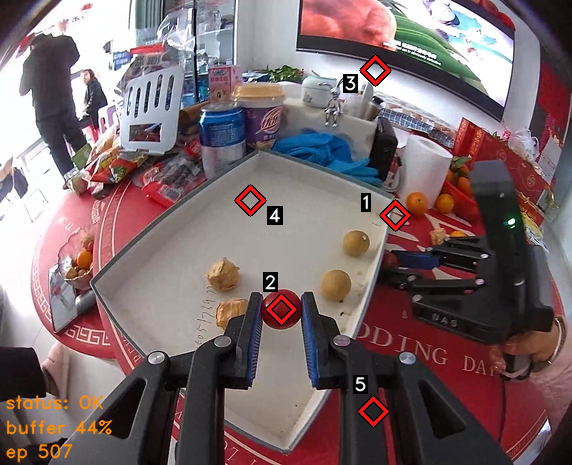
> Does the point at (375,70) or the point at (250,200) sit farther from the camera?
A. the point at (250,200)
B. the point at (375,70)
B
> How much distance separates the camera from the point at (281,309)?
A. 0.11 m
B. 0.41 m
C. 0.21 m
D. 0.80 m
A
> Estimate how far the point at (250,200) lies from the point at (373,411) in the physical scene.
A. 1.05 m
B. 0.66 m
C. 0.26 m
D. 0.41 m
C
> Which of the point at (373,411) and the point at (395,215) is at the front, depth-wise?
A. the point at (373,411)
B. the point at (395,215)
A
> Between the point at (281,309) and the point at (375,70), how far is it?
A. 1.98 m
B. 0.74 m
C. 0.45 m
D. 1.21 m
A
